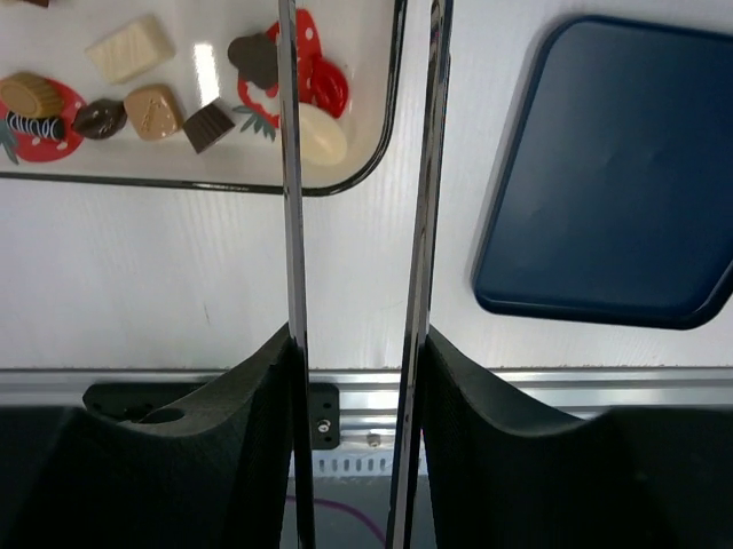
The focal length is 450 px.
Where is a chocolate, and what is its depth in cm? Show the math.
Location: (97, 120)
Edges: (99, 100), (99, 138)
Span in the image = 138 - 100 = 38 px
Actual span ≈ 2.0 cm
Depth = focal length * actual span / span in the image = 450 * 2.0 / 38 = 23.7 cm
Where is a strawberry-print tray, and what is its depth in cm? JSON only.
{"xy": [44, 42], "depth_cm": 22.6}
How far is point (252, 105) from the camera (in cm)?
24.5
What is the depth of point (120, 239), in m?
0.287
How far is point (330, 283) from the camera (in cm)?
31.0
